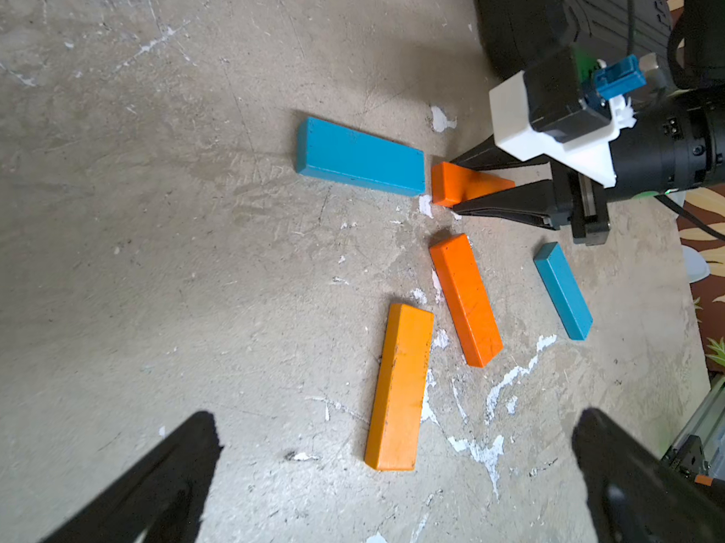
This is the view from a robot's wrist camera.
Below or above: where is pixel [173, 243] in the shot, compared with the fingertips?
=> above
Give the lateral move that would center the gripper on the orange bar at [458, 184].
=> 4.3cm right
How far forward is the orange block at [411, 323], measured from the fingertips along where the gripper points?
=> 12.0cm
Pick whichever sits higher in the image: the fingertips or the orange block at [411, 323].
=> the orange block at [411, 323]
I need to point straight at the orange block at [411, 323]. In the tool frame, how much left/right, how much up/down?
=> 0.6cm right / 7.1cm down
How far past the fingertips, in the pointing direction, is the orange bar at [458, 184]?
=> 20.3cm
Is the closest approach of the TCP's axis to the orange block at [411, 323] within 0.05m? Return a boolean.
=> false
